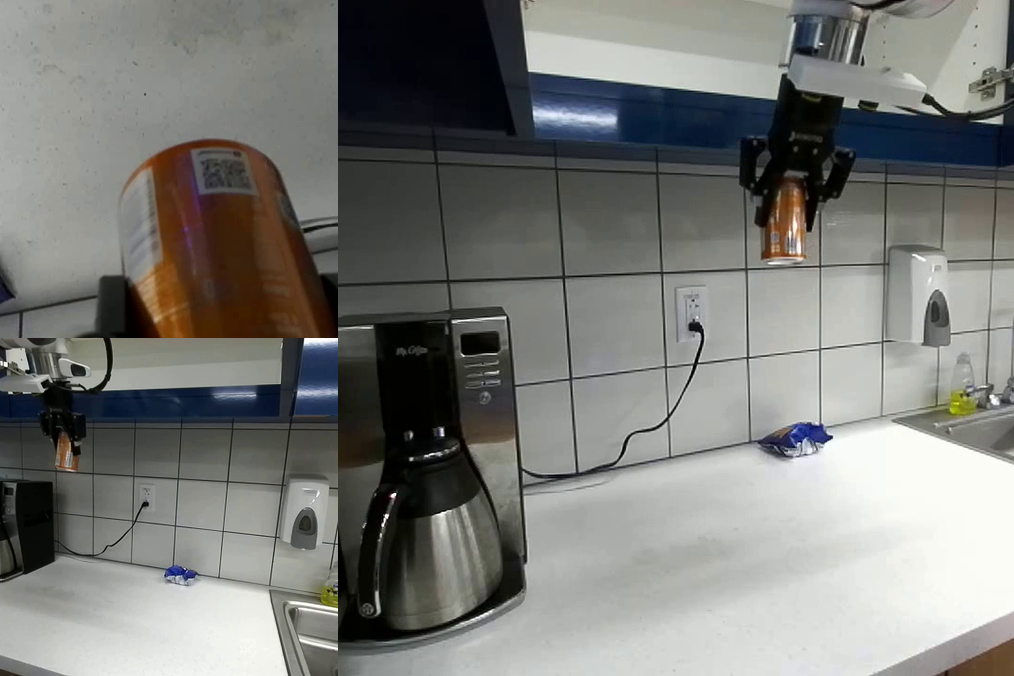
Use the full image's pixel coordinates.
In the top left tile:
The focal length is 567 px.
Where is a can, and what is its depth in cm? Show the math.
Position in the image: (219, 243)
Edges: (132, 314), (316, 271)
Size in pixels = sqrt((316 - 132)^2 + (314 - 271)^2) = 189 px
Actual size ≈ 4.9 cm
Distance = focal length * actual size / size in pixels = 567 * 4.9 / 189 = 14.7 cm
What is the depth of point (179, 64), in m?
0.588
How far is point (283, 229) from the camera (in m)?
0.148
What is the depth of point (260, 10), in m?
0.558
